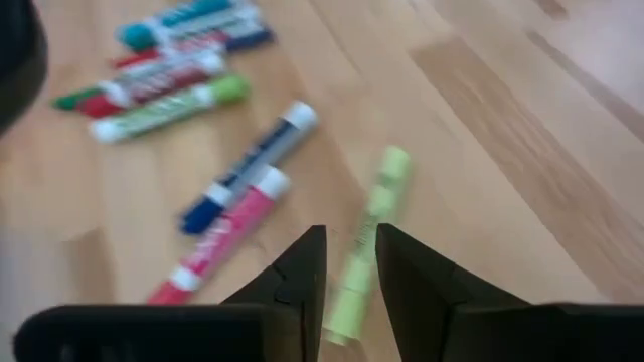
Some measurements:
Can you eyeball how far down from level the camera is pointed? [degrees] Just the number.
64
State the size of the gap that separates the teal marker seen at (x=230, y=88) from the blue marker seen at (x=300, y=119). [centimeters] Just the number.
5
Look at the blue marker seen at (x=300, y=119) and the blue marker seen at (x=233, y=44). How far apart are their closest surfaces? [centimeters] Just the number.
9
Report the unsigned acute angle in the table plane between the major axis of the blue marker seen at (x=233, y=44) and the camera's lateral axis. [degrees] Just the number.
14
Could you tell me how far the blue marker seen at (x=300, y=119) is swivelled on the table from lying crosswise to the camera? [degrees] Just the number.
49
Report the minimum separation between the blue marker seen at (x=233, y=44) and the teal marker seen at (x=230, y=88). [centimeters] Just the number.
4
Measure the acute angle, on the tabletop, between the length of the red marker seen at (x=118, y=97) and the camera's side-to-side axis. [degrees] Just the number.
17
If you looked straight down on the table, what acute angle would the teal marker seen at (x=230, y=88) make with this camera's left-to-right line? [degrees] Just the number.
19
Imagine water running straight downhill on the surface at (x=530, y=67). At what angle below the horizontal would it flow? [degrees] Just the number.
0
